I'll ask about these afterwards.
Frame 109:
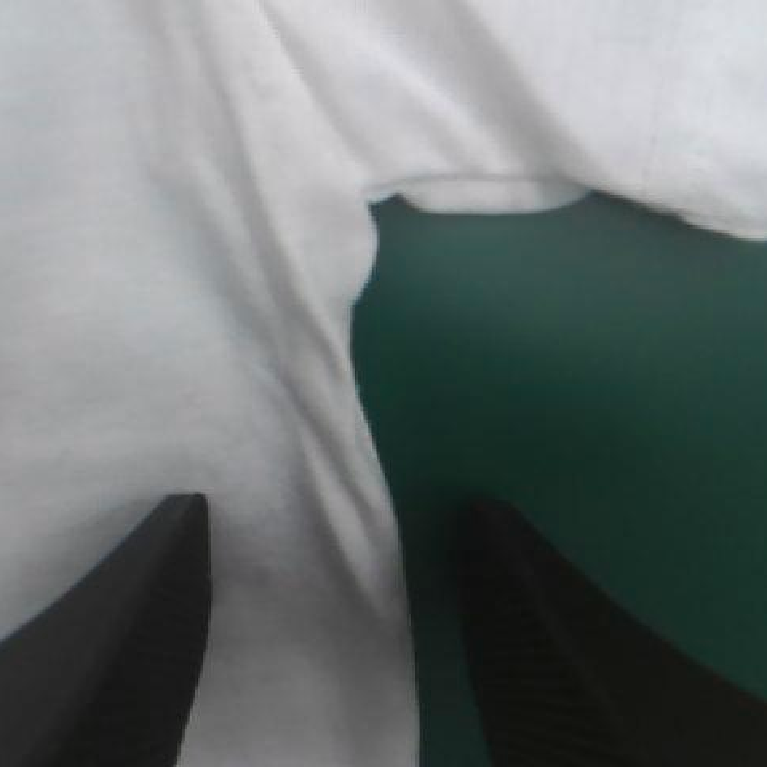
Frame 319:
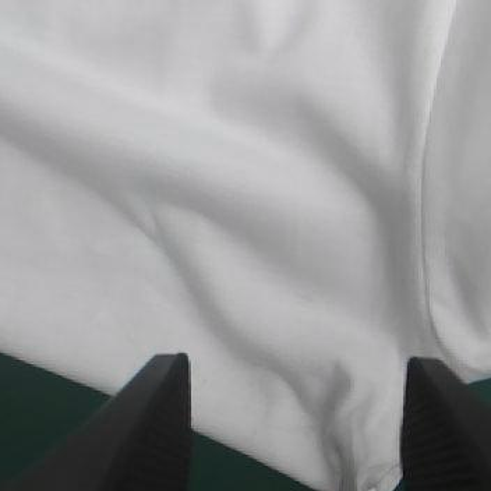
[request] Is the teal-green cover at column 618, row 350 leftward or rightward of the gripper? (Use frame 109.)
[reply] Right
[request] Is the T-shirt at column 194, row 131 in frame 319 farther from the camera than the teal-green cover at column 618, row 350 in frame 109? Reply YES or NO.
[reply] YES
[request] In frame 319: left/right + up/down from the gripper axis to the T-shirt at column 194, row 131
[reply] 3.5 cm left; 1.8 cm up
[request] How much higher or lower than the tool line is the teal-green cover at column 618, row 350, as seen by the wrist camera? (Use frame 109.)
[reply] 2.9 cm up
